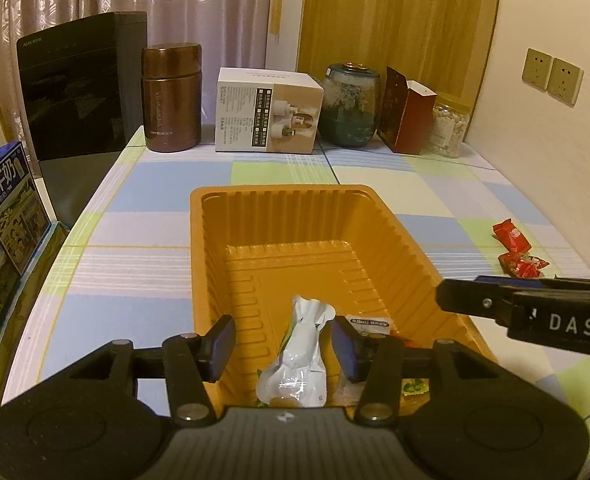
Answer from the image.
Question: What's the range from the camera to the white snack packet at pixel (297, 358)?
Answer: around 21.9 centimeters

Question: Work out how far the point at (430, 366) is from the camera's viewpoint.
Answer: around 8.5 centimeters

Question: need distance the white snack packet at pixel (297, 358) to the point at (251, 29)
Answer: around 140.5 centimeters

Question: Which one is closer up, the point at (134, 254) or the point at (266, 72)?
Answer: the point at (134, 254)

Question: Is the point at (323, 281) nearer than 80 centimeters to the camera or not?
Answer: yes

